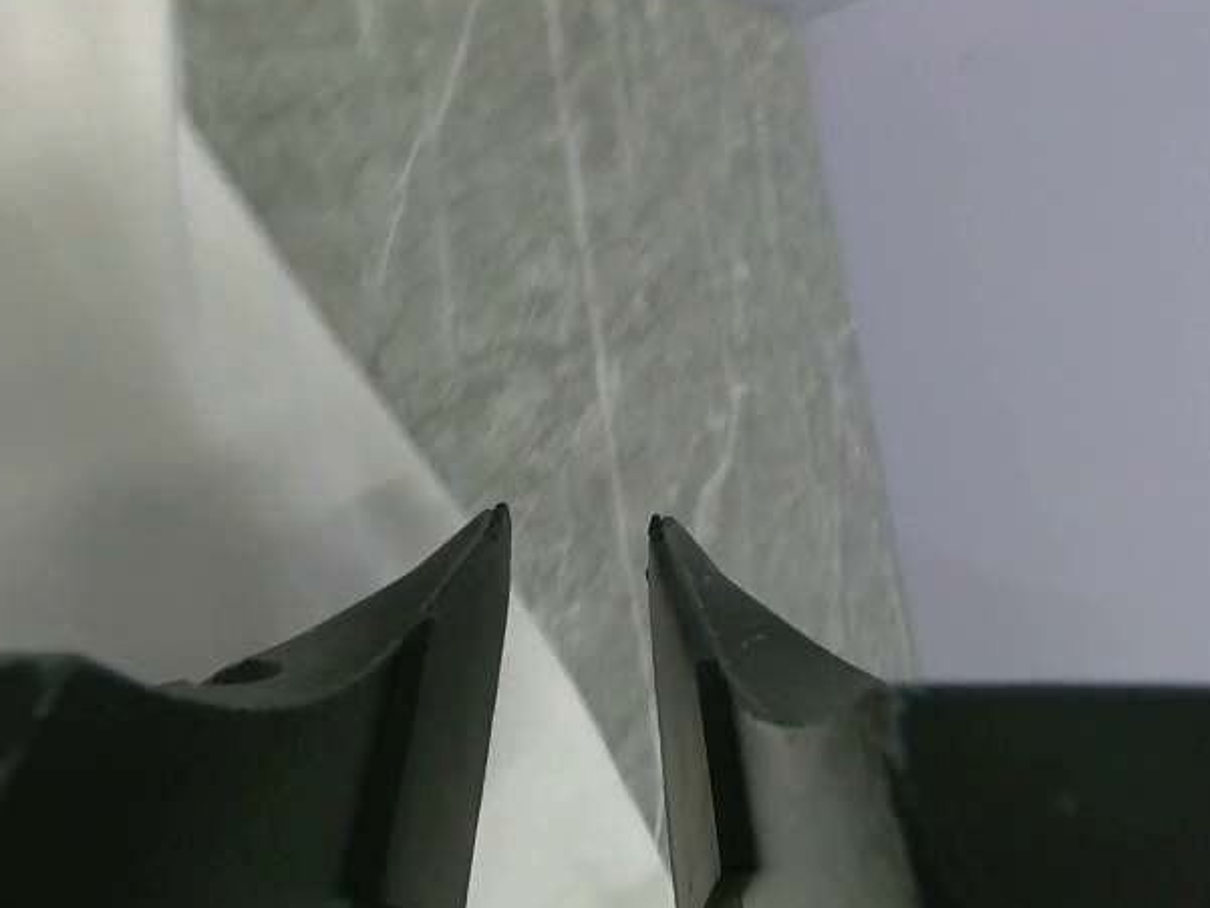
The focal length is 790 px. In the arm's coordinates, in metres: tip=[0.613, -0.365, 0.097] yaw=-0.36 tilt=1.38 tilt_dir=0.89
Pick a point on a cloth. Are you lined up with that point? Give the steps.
Cloth: pixel (89, 351)
Going straight down, the gripper lands at: (342, 557)
Gap right in the picture ≈ -0.063 m
Gap up in the picture ≈ 0.028 m
Picture right, in the arm's axes = (cos(yaw), sin(yaw)) = (cos(-0.36), sin(-0.36)) = (0.936, -0.352)
Picture up, in the arm's axes = (-sin(yaw), cos(yaw)) = (0.352, 0.936)
Move = gap right × picture right + gap up × picture up = -0.063 × (0.936, -0.352) + 0.028 × (0.352, 0.936) = (-0.049, 0.048) m
New position = tip + move = (0.613, -0.365) + (-0.049, 0.048) = (0.564, -0.317) m
Distance to move = √((-0.049)² + 0.048²) = 0.069 m
Lined up (within 0.02 m)? 0.069 ≥ 0.02, so no
